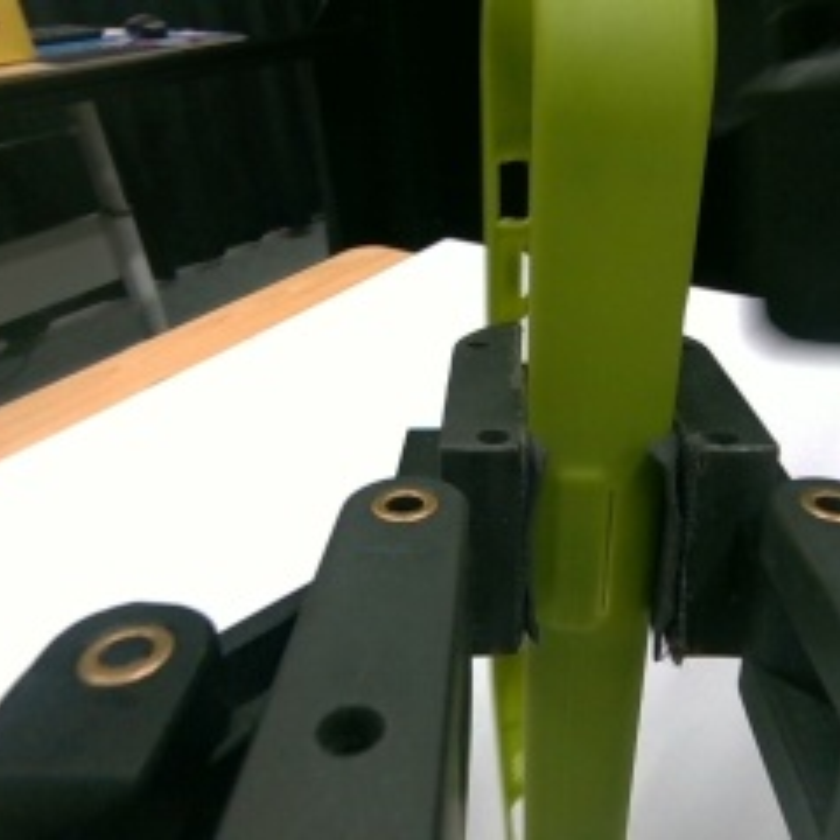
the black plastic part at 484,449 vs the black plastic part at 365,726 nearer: The black plastic part at 365,726
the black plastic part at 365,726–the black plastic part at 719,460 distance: 0.05 m
